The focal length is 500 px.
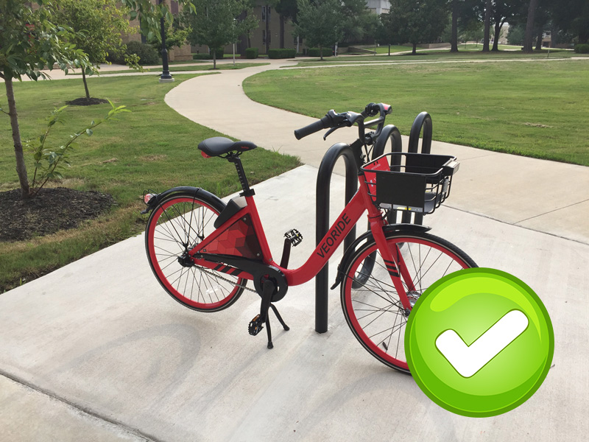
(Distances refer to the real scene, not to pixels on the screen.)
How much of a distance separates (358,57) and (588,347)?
4829cm

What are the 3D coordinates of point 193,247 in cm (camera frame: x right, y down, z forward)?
(-66, 17, 322)

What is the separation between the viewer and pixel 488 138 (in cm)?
855

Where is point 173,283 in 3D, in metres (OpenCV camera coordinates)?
(-0.90, 0.47, 3.70)

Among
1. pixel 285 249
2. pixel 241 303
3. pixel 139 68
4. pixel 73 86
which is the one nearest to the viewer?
pixel 285 249

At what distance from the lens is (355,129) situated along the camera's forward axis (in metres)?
9.59

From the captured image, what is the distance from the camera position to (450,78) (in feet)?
71.6

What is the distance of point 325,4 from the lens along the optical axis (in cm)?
4591

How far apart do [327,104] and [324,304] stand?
36.1 ft

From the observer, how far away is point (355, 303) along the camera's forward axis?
341 centimetres

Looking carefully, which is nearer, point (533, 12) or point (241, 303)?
point (241, 303)

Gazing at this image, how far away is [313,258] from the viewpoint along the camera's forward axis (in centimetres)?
278

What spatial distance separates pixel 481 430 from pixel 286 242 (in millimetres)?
1381

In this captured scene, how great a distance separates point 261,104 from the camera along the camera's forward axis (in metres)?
13.3

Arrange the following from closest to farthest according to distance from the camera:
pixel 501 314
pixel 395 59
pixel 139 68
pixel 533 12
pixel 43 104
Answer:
pixel 501 314, pixel 139 68, pixel 43 104, pixel 395 59, pixel 533 12

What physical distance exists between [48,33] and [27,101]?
12.4 metres

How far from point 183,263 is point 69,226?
2.07 metres

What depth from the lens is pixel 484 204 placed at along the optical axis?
5.14m

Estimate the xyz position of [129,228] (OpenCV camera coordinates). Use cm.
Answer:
(-155, 7, 465)

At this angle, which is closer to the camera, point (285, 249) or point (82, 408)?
point (82, 408)

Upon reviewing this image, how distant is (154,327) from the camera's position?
314 cm

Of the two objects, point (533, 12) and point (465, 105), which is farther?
point (533, 12)

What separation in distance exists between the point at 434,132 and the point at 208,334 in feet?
23.2
